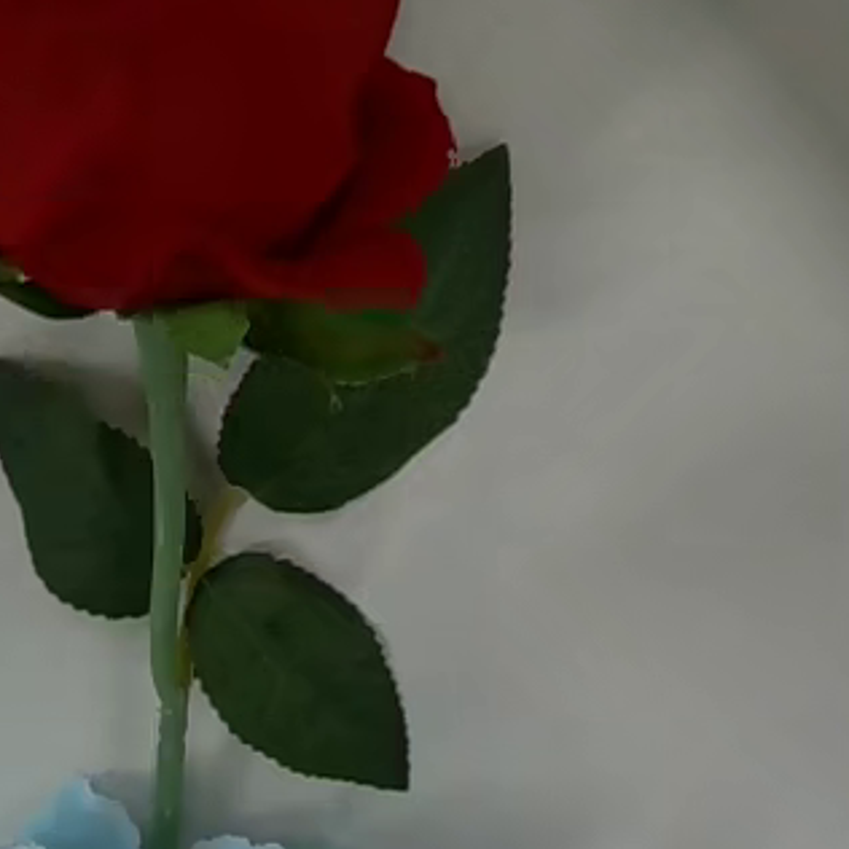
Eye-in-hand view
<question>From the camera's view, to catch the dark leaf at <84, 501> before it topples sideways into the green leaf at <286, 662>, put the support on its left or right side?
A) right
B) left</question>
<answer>A)</answer>
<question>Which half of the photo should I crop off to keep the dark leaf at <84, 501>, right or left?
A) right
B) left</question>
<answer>A)</answer>
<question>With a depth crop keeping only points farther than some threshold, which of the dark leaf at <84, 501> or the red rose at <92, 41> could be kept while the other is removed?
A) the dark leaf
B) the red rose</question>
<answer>A)</answer>
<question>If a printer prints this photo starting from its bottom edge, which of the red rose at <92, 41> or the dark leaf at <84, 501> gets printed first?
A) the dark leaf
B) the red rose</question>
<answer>A)</answer>
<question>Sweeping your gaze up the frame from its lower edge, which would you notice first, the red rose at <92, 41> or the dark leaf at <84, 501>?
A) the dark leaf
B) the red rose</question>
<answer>A)</answer>
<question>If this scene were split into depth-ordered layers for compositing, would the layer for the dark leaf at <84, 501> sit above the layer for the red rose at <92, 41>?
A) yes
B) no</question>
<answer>B)</answer>
